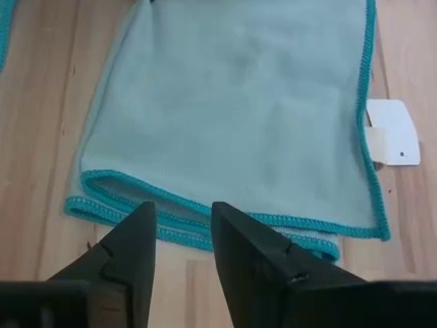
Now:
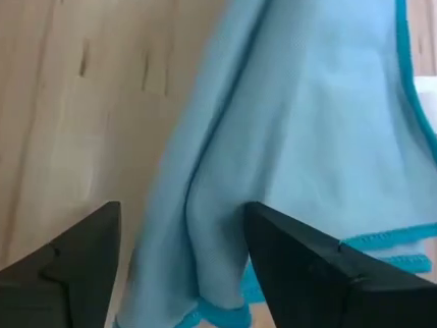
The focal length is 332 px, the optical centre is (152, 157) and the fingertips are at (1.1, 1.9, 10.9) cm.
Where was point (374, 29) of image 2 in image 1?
[336, 70]
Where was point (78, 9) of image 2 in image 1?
[84, 77]
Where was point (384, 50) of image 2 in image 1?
[342, 87]
